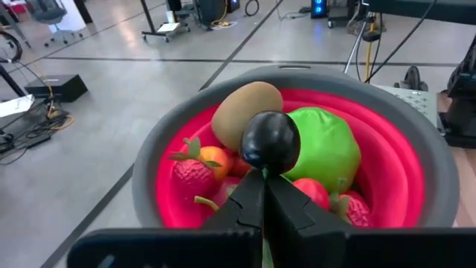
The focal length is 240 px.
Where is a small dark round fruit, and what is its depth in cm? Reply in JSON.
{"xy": [270, 144], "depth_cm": 9.3}
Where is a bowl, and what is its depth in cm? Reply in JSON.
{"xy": [407, 181], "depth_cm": 15.5}
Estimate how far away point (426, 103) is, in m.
0.299
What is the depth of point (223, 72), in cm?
260.3
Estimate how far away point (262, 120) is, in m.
0.098
